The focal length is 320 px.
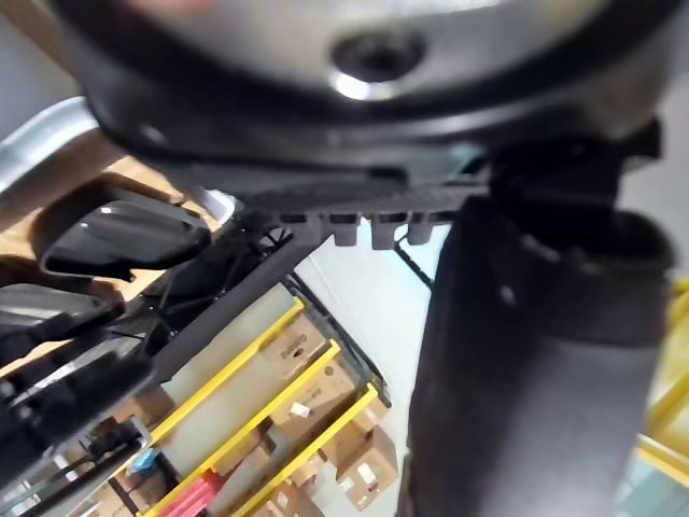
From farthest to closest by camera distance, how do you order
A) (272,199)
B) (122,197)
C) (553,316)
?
(122,197)
(272,199)
(553,316)

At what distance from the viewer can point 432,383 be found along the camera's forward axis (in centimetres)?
6.5

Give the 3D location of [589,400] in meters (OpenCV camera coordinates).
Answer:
(0.033, 0.018, 0.046)

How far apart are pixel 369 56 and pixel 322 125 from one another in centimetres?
1.1

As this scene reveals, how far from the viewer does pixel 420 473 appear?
0.07 m

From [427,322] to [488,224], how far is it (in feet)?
0.09

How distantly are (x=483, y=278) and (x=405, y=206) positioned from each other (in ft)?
0.08

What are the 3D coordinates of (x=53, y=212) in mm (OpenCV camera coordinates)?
(-361, -73, 382)

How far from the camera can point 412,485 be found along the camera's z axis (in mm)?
73

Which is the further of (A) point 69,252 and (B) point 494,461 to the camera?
(A) point 69,252

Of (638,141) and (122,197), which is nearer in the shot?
(638,141)

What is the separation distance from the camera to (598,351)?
44mm

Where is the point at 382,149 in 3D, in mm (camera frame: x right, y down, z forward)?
(4, -19, 50)

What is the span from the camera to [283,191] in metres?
0.06

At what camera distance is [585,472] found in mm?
49

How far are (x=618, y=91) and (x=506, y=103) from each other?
0.01 metres

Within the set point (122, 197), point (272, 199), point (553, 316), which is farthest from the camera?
point (122, 197)

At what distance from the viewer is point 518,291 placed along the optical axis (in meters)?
0.05

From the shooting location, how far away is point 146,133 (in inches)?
1.93

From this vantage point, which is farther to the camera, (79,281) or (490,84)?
(79,281)

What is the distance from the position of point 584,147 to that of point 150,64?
6.4cm

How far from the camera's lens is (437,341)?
0.06m
